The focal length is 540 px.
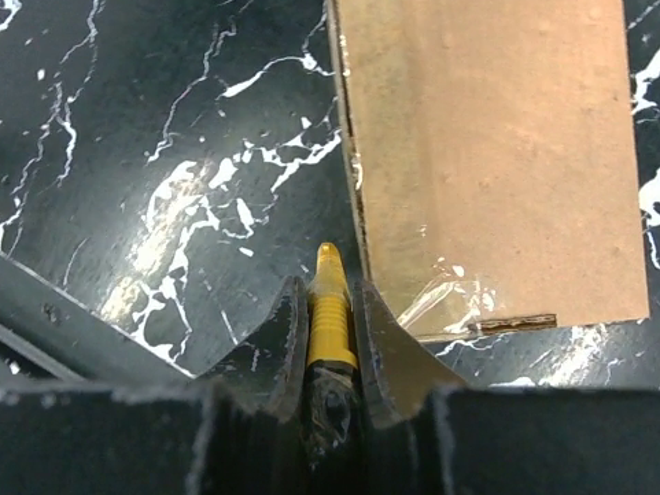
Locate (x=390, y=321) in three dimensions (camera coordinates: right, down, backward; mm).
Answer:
(12, 15, -110)

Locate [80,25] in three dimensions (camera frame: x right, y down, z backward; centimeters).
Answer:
(-11.0, -9.8, -23.3)

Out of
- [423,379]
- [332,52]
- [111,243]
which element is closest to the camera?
[423,379]

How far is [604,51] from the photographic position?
16.7 centimetres

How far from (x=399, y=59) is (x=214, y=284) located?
0.129 m

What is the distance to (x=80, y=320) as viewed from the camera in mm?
253

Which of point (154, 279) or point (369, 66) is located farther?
point (154, 279)

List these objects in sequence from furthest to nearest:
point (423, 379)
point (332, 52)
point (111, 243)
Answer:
point (111, 243) > point (332, 52) > point (423, 379)

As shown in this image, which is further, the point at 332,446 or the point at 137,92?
the point at 137,92

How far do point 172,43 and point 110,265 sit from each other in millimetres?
103

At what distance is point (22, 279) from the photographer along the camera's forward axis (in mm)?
253

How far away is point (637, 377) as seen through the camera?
0.761 feet

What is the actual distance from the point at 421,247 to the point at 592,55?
0.271 feet

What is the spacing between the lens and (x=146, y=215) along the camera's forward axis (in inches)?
9.53

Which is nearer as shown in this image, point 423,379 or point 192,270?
point 423,379

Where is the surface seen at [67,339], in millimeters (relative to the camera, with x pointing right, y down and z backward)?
(-123, 43, -256)

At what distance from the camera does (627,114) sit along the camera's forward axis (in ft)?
0.561

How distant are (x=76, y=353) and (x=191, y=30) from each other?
0.158 meters

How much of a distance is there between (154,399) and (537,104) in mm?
168

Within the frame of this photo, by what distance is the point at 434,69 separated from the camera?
6.83 inches

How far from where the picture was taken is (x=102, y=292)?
0.816ft

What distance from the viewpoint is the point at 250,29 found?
226mm

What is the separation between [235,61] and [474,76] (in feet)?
0.351
